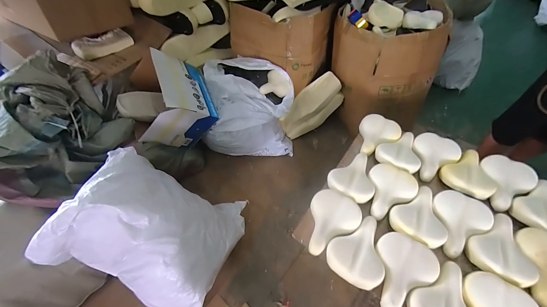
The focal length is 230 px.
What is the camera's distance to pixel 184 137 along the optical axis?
1.40 m

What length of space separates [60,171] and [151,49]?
2.492 ft

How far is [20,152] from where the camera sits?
0.93 metres

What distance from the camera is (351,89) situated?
1.51 m

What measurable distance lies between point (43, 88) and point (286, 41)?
1266 mm

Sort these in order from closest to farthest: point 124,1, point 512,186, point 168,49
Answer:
point 512,186 < point 124,1 < point 168,49

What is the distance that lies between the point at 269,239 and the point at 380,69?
1130 mm

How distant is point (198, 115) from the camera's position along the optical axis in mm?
1285

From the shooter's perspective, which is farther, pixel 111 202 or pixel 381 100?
pixel 381 100

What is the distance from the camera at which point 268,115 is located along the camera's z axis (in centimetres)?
142.8

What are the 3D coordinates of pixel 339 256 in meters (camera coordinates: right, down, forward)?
(0.222, 0.344, 0.779)

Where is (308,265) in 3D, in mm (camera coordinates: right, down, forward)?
(180, 573, 1194)

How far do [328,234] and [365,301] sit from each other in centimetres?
53.0

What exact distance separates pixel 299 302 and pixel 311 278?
12.2cm

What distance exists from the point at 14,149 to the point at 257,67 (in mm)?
1203

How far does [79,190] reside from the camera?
2.370 feet

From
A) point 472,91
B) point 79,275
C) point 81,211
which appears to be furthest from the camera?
point 472,91

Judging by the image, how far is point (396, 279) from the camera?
28.97 inches

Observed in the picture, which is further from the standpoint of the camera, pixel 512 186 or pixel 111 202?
pixel 512 186

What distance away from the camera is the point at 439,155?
3.377 feet

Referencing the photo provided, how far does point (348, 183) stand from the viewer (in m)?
0.95

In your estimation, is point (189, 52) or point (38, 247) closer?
point (38, 247)

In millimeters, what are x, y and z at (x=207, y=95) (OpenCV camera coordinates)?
(-397, -352, 1404)
